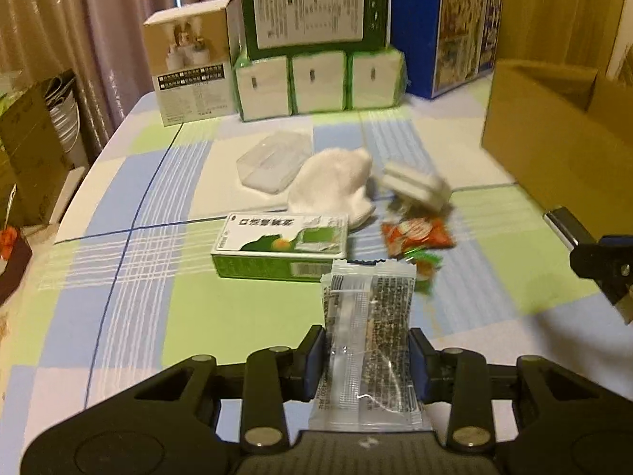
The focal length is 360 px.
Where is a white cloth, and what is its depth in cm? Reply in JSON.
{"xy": [331, 183], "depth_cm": 33.8}
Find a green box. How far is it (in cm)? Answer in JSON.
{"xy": [312, 11], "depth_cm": 40.5}
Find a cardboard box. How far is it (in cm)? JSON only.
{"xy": [190, 43], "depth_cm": 41.4}
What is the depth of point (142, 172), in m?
0.41
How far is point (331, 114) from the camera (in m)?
0.52
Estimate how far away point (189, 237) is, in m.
0.33
